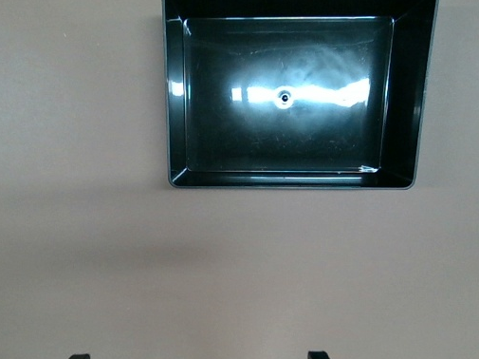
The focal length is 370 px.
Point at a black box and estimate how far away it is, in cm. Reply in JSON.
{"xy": [288, 177], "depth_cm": 56.4}
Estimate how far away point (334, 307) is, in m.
0.625
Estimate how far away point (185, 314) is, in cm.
64.1
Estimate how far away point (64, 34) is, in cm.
53.3
